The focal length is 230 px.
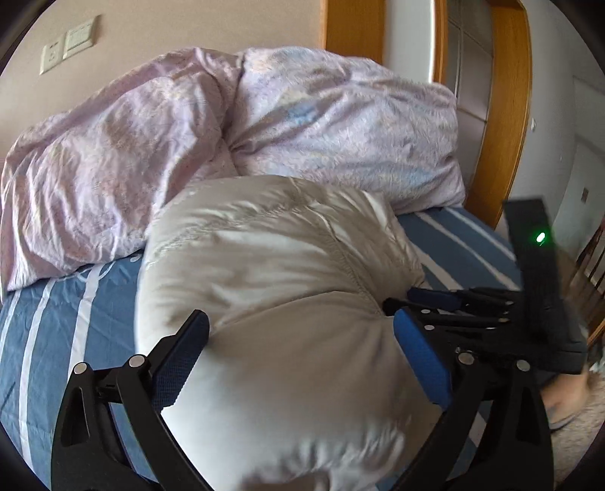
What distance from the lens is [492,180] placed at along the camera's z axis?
3.588 ft

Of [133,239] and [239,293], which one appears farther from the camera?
[133,239]

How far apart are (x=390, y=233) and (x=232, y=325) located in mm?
185

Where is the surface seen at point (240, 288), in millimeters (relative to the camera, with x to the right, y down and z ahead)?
(-37, 26, 135)

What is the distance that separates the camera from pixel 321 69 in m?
0.317

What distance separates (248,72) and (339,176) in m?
0.242

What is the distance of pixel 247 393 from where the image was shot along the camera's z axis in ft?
0.279

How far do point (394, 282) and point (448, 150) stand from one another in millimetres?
439

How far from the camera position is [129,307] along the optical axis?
0.765ft

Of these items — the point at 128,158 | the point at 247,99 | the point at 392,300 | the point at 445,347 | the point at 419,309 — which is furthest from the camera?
the point at 247,99

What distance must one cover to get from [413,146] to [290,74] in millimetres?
267

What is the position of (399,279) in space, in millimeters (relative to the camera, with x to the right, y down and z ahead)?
(95, 33, 211)

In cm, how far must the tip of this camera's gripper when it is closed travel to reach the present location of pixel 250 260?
4.6

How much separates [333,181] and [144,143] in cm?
30.8

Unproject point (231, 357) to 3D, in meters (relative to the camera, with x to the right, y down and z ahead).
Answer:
(-0.034, 0.054, 0.099)

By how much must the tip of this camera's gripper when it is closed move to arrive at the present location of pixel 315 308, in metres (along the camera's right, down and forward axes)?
(0.008, 0.001, -0.003)

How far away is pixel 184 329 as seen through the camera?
0.087 m

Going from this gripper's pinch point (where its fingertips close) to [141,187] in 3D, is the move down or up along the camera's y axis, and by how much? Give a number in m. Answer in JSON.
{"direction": "up", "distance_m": 0.116}

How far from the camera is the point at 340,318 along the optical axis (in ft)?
0.410

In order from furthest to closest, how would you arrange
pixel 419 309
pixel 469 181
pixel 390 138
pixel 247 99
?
1. pixel 469 181
2. pixel 390 138
3. pixel 247 99
4. pixel 419 309

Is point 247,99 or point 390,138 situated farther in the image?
point 390,138

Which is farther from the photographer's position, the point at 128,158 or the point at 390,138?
the point at 390,138

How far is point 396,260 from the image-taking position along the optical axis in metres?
0.217

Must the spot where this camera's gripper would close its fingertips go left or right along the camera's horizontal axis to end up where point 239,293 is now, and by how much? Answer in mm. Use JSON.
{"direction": "left", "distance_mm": 37}

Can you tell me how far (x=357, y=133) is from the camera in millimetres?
366

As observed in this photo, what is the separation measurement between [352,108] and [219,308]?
0.381 meters

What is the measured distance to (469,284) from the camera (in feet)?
0.973
